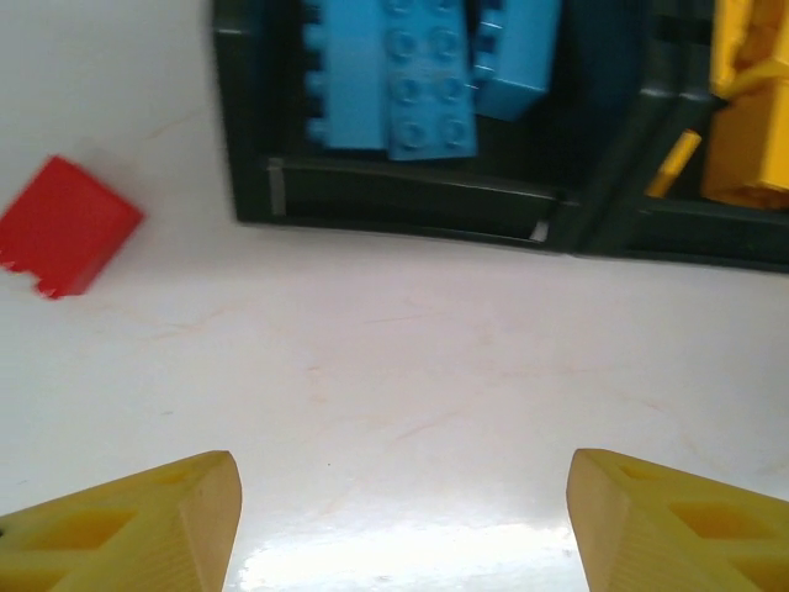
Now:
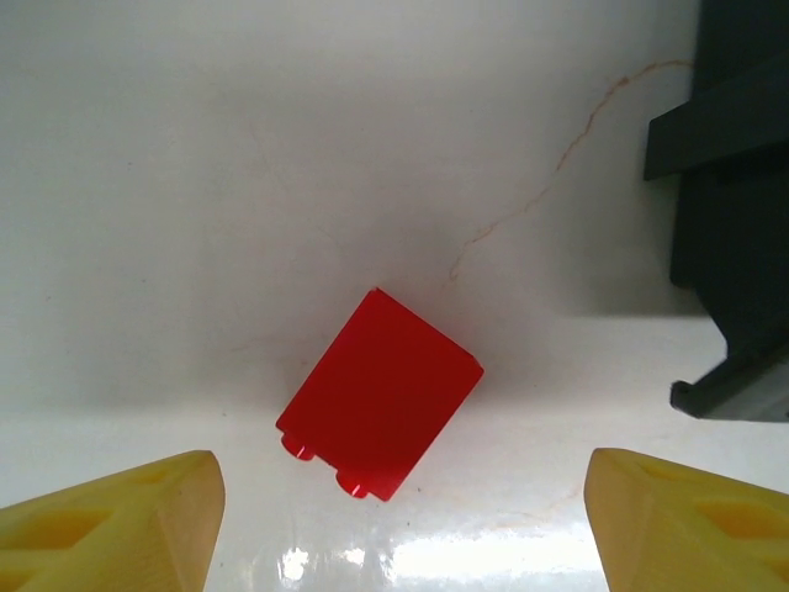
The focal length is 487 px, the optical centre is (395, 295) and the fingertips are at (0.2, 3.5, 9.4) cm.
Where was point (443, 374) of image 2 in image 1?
[104, 214]
